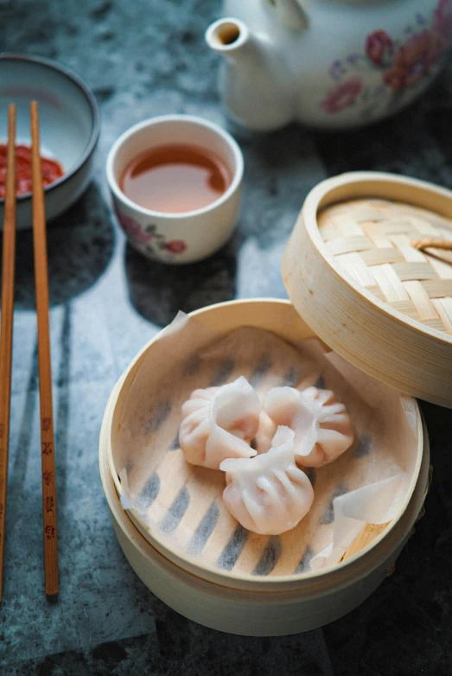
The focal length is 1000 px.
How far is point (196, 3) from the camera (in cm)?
65.2
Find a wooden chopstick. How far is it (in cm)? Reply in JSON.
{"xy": [44, 364], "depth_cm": 47.9}
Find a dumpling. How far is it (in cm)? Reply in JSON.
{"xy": [268, 487], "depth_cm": 44.7}
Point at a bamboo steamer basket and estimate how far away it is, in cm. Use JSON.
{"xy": [250, 589], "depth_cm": 40.6}
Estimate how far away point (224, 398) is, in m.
0.469
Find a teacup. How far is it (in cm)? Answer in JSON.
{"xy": [175, 226], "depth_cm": 50.0}
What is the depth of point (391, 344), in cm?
43.3
